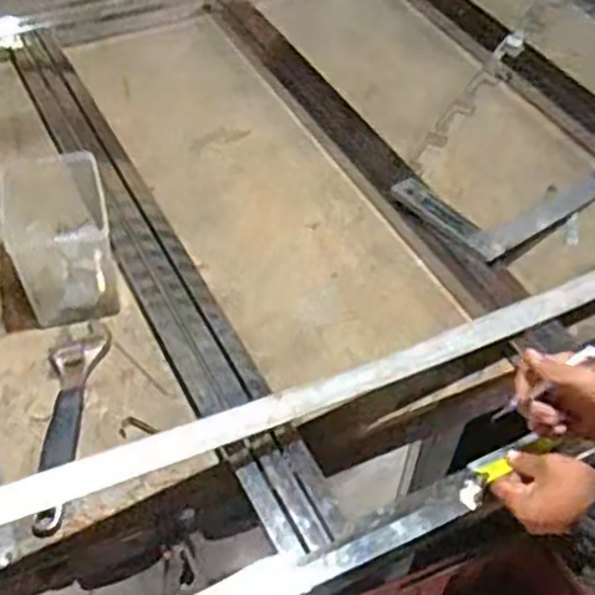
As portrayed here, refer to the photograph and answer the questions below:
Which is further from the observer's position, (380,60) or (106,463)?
(380,60)

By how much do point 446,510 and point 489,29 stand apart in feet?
3.382

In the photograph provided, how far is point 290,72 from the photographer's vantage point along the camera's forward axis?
1441 millimetres

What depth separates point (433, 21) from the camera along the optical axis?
153.9 cm

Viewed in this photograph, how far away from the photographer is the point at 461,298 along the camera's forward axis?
41.36 inches

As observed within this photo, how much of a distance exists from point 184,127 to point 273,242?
13.56 inches

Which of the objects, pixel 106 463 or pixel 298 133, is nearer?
pixel 106 463

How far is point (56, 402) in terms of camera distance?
92.7cm

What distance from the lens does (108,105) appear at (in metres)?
1.390

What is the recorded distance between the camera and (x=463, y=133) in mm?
1299

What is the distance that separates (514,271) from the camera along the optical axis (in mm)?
1100

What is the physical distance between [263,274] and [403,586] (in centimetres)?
74.7

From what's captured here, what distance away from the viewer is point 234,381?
0.934 metres

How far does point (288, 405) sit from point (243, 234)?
370 millimetres

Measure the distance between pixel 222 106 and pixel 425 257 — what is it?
506 mm

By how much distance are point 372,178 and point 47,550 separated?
0.727 meters

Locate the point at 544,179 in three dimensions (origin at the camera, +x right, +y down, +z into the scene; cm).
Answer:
(38.9, -18.4, 123.2)

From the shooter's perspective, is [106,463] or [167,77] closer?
[106,463]

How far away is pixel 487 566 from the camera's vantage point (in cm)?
147.7

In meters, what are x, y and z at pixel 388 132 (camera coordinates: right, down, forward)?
(0.152, -0.273, 1.300)

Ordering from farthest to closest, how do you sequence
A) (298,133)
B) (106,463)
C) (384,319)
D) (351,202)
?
(298,133), (351,202), (384,319), (106,463)

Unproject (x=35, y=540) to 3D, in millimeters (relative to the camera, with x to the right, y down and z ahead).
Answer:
(-285, 264, 814)

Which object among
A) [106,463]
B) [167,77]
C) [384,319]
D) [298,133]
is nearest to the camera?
[106,463]
